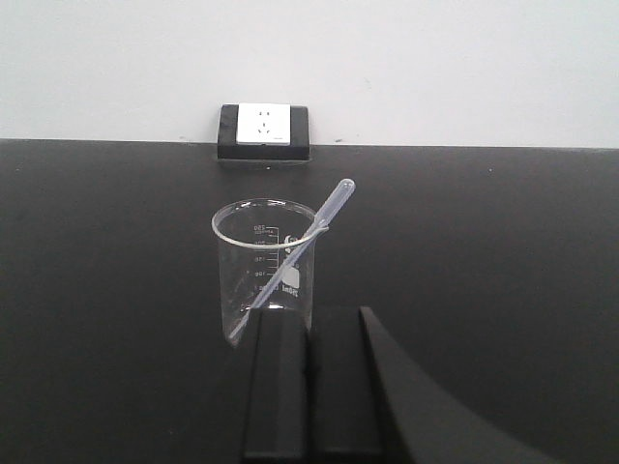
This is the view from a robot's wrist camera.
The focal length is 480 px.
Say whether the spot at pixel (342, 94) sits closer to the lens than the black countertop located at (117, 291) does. no
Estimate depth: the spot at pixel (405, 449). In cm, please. Maybe 6.5 centimetres.
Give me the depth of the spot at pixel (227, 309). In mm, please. That's 353 millimetres.
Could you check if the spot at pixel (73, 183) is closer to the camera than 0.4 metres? no
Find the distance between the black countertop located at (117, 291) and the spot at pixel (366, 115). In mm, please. approx 555 millimetres
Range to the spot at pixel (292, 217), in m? It's roughly 0.357 metres from the lens.
